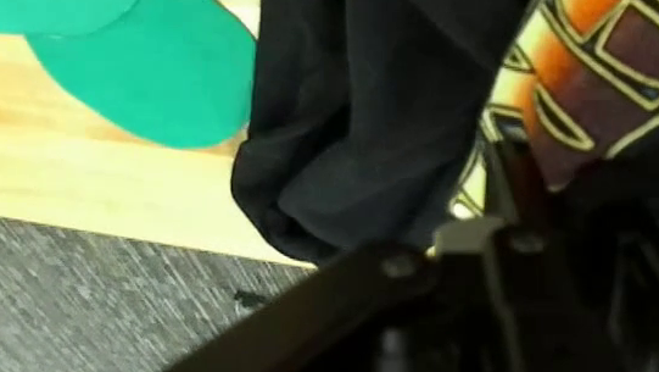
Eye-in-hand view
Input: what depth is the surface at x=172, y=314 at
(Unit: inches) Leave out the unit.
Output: 115.4
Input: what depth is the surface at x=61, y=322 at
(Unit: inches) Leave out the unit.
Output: 128.3
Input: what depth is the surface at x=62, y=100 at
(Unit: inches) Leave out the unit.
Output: 18.7
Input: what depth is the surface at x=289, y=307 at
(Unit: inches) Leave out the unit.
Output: 4.4
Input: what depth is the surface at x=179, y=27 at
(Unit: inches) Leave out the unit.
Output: 15.8
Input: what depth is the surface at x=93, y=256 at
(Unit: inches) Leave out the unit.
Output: 109.9
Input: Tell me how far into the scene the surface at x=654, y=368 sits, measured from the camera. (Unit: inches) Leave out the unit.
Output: 4.8
